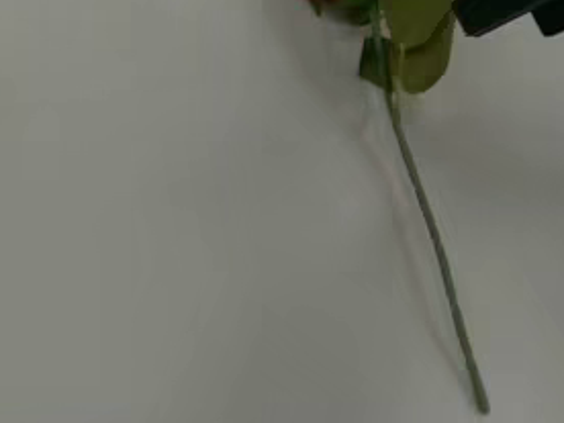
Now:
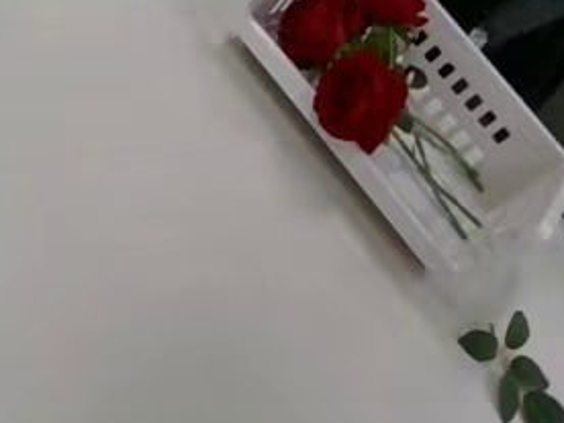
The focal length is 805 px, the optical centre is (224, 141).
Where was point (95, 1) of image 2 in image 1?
out of view
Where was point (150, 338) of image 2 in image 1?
out of view
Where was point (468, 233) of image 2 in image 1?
out of view
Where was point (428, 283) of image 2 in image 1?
out of view
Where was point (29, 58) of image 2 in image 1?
out of view
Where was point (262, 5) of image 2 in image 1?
out of view
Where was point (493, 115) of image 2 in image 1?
out of view
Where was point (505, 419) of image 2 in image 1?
out of view
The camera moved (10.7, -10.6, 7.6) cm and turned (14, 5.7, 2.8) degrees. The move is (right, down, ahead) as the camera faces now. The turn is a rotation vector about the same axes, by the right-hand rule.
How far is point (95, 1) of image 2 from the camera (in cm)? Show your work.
Same point in image 1: out of view, so can't triangulate
Depth ~ 70.3 cm
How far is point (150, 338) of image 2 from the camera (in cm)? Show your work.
Same point in image 1: out of view, so can't triangulate
Depth ~ 51.2 cm
